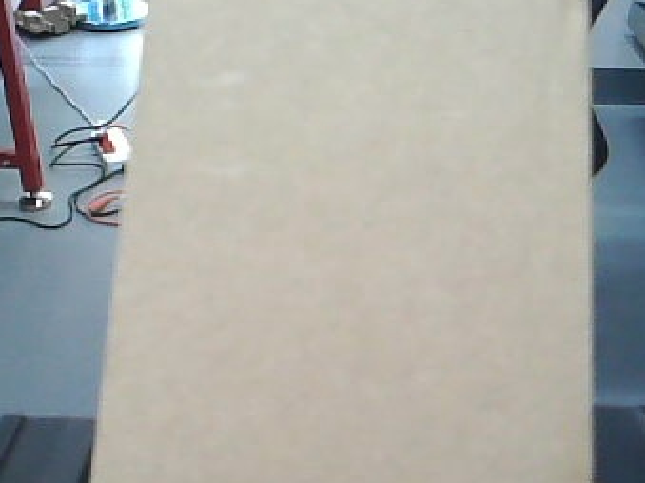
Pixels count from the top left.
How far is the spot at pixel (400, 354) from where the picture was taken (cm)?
Roughly 8.2 cm.
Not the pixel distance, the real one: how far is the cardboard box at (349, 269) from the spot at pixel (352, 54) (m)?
Roughly 0.020 m.
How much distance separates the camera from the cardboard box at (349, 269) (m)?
Roughly 0.083 m.
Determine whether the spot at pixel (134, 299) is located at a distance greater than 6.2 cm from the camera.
Yep.
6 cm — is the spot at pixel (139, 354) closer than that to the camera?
Nope.
